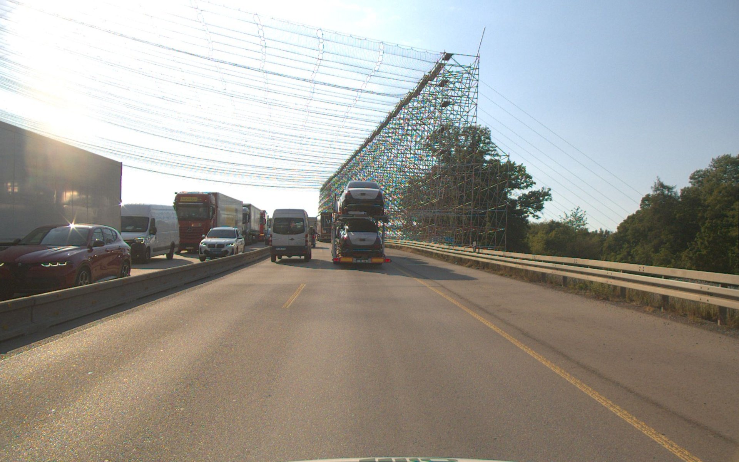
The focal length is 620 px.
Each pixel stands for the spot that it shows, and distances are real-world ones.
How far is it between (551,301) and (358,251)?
44.6 feet

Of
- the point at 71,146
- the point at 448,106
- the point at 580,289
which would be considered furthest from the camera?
the point at 448,106

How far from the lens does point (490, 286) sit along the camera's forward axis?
18508 millimetres

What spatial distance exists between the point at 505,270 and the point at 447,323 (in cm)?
1430

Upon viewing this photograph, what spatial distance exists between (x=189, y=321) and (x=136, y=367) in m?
3.67

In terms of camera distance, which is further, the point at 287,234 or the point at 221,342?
the point at 287,234

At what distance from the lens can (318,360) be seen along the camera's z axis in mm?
7480

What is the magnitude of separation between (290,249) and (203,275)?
11083 mm

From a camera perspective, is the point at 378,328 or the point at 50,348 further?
the point at 378,328

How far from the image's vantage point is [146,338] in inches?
348

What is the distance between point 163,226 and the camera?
3099 cm

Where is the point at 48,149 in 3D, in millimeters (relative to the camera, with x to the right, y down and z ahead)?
(-9442, -2128, 17961)

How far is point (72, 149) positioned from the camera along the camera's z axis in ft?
63.7

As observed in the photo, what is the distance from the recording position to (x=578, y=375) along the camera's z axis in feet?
22.5

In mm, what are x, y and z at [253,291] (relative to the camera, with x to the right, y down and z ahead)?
(-3115, 1575, 15918)

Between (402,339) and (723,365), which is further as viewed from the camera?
(402,339)

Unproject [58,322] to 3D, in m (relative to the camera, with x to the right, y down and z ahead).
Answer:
(-5.00, 1.44, 9.80)

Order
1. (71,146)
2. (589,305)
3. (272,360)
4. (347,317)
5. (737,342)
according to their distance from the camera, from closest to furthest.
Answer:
1. (272,360)
2. (737,342)
3. (347,317)
4. (589,305)
5. (71,146)

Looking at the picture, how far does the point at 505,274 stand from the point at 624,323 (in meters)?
13.4

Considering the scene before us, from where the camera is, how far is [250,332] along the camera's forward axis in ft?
30.9

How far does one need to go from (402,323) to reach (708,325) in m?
5.22

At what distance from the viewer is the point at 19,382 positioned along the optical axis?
20.2ft

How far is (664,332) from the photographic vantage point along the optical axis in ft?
32.2
